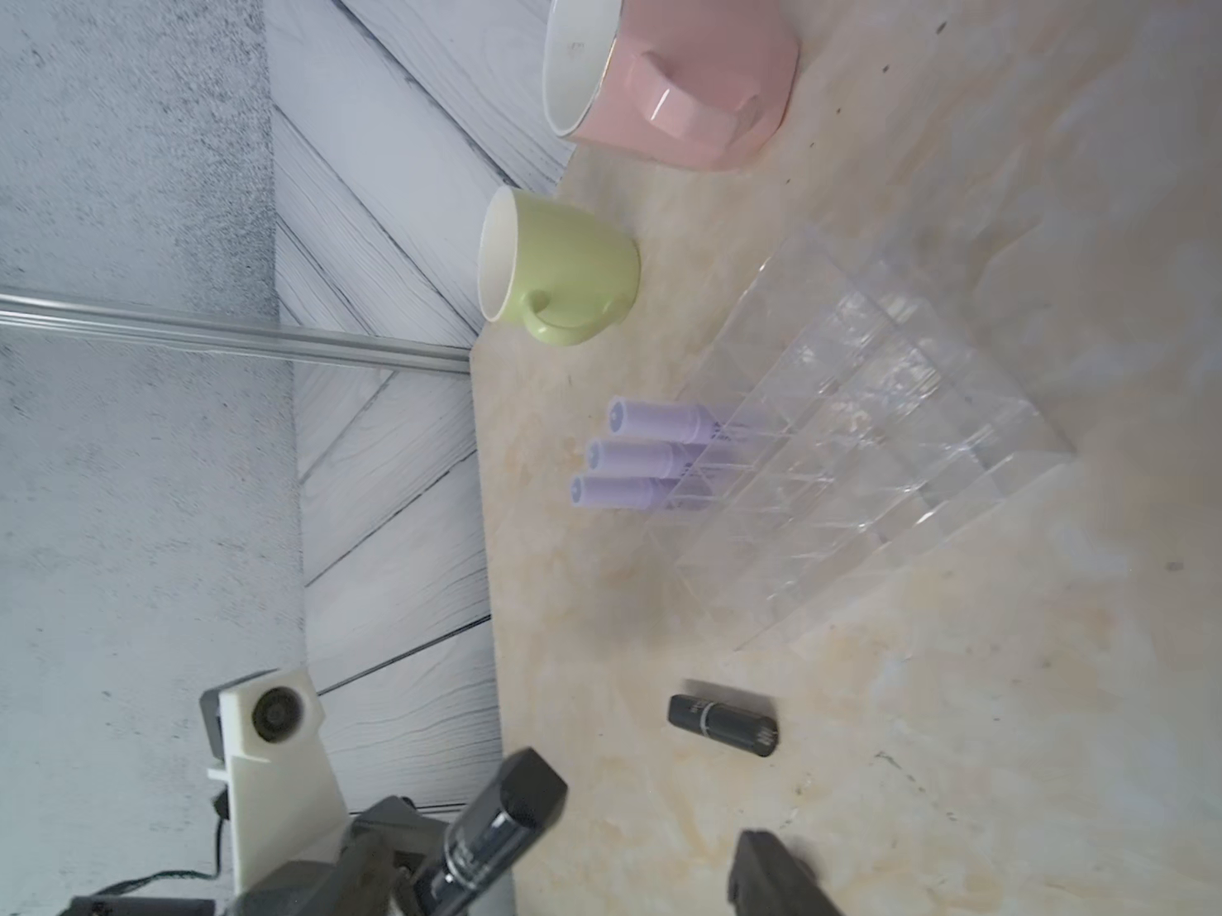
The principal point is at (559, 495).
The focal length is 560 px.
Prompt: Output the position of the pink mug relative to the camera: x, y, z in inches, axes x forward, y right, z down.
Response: (9.3, 1.9, -7.1)

